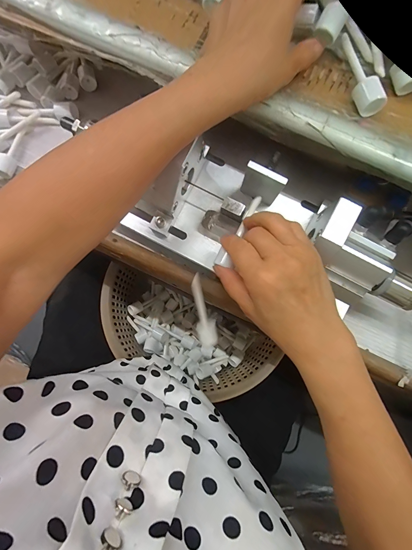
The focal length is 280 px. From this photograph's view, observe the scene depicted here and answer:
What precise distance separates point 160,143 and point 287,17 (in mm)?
126

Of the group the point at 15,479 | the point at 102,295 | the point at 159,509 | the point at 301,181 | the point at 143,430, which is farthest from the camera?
the point at 102,295

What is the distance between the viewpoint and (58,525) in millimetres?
130

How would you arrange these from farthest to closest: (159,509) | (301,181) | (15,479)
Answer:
(301,181)
(159,509)
(15,479)

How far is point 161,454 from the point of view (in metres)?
0.18

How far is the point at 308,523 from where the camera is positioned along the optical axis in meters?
0.59

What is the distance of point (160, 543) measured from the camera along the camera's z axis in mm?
133

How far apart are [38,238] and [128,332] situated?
352mm

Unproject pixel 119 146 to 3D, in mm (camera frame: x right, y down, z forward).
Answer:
(-55, -82, 181)

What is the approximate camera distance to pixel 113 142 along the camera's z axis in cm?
17.9

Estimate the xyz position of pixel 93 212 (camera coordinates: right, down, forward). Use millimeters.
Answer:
(-76, -42, 191)

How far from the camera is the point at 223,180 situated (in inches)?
12.15

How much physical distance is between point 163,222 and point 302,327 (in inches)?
6.64

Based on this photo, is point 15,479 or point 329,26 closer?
point 15,479

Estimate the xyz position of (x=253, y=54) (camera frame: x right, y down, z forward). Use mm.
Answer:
(33, -151, 194)

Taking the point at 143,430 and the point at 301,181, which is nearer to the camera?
the point at 143,430

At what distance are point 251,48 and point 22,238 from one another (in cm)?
19.6

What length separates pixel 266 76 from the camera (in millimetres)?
201

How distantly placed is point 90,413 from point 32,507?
0.170 ft

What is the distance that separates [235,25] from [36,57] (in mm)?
305

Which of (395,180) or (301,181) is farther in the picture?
(301,181)

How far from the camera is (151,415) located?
0.20m

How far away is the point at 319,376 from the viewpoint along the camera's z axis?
8.12 inches
